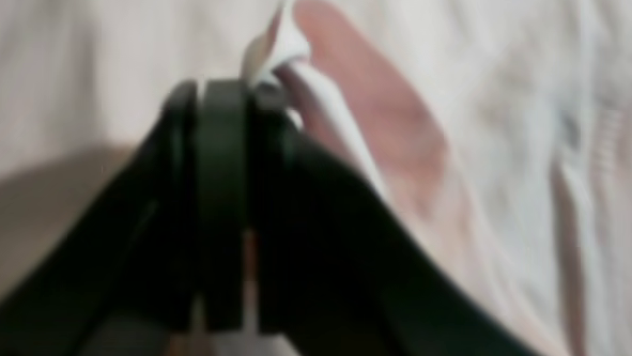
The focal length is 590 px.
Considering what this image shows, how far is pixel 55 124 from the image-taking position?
0.165m

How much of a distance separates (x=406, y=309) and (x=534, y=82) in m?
0.177

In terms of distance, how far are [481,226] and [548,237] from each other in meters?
0.027

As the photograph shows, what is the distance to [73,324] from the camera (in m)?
0.061

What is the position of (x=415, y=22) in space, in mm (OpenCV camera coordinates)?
(34, -55, 211)

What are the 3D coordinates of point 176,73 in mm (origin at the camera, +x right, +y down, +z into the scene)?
(-44, -33, 179)

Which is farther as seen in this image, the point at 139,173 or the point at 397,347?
the point at 139,173

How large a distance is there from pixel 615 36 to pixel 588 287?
0.325 feet

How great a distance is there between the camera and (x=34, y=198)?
15.8 centimetres

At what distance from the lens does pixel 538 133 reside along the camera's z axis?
0.220m

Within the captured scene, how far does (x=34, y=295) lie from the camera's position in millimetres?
65

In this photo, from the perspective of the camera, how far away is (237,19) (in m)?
0.189

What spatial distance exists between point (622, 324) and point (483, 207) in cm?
6.2

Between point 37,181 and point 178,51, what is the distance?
0.192ft

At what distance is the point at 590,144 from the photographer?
227 millimetres

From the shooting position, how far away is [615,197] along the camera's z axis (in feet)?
0.741

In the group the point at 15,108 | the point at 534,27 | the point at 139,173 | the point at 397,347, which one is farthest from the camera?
the point at 534,27

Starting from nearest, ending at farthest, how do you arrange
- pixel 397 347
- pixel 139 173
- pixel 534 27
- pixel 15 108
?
pixel 397 347 < pixel 139 173 < pixel 15 108 < pixel 534 27

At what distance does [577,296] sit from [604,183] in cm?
4.3

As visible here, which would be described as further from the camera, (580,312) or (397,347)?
(580,312)

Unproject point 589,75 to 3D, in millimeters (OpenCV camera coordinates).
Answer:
(101, -39, 233)

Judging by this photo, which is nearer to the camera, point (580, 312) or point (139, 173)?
point (139, 173)

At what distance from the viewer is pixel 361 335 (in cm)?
7.2
